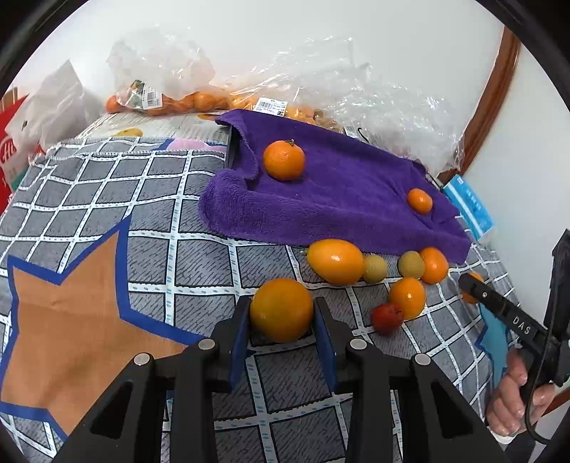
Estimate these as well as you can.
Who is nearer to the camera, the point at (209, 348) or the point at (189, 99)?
It's the point at (209, 348).
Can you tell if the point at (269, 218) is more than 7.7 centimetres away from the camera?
Yes.
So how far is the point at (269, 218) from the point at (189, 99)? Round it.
It's about 31 centimetres.
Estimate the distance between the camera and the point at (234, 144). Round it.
Approximately 20 centimetres.
